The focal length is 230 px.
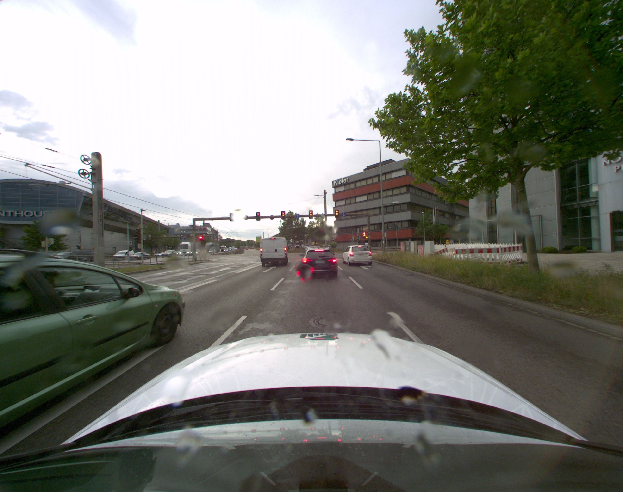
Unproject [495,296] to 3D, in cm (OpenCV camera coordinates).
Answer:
(489, 140, 636)

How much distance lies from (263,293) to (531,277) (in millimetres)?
7334

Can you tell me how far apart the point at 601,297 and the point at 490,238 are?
24445 mm

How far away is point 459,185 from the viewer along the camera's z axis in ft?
36.0

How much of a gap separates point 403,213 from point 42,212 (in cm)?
8087

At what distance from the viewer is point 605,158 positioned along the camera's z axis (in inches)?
277

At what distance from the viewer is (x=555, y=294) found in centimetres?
539

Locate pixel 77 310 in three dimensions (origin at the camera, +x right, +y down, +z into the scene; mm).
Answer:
(-2412, 663, 2360)

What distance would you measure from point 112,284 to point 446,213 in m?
80.3

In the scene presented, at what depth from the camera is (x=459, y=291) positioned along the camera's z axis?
712 cm

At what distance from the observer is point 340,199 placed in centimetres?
6653

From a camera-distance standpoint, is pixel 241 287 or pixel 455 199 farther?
pixel 455 199

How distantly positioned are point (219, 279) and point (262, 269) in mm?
4612

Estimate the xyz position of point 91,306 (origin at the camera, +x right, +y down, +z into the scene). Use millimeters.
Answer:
(-2466, 669, 2564)

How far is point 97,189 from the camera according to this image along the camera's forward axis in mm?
14272

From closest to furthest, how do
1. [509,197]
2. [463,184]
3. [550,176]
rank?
[463,184] < [550,176] < [509,197]

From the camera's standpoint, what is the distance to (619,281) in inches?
214

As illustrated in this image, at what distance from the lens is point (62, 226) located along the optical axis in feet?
181

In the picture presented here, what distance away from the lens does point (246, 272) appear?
1359 cm

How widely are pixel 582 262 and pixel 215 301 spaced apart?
16.5 m

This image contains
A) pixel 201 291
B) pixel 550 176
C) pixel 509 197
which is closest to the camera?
pixel 201 291

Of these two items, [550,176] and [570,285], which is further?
[550,176]
